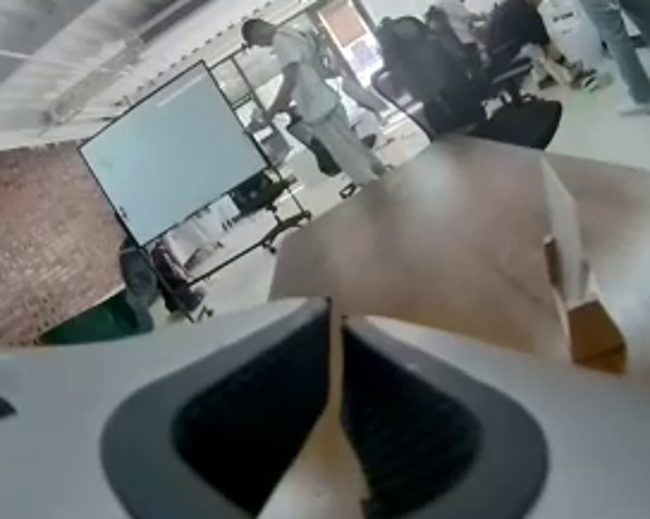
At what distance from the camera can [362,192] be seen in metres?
1.056

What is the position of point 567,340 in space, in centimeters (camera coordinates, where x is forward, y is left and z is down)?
(31.1, -21.7, 8.8)

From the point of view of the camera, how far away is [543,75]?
2.852m

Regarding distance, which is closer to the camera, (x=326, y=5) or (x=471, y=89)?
(x=471, y=89)

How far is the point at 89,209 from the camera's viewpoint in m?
4.427

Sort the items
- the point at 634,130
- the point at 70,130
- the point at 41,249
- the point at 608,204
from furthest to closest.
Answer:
1. the point at 70,130
2. the point at 41,249
3. the point at 634,130
4. the point at 608,204

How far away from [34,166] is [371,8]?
4.880 metres

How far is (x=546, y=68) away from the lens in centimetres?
268.3

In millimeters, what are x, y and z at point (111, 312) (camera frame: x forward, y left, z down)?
(3294, 1973, 593)

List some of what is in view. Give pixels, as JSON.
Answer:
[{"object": "card", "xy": [560, 237]}]

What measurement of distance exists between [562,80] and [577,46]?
331 mm

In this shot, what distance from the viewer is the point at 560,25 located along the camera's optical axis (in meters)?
2.487

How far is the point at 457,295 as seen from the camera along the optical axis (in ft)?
1.530

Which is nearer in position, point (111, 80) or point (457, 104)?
point (457, 104)

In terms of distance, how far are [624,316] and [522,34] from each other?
116.32 inches

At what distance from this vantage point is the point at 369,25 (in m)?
4.095

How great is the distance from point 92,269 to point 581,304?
4.879m

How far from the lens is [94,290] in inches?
159.21
